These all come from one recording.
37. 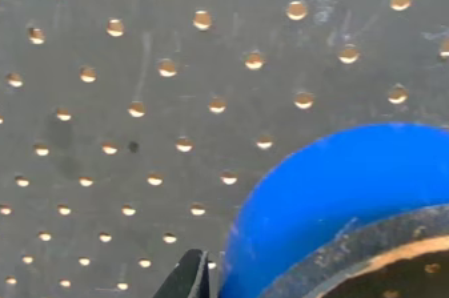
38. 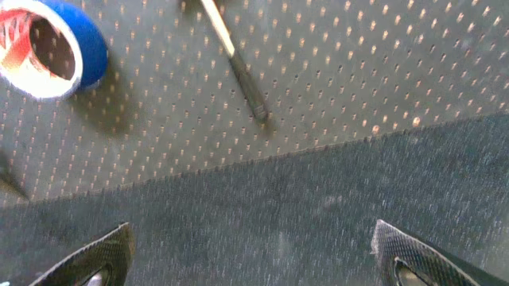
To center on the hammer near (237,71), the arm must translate left.
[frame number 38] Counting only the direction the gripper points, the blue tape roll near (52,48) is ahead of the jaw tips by 23 cm.
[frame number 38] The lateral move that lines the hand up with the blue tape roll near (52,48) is 23 cm left.
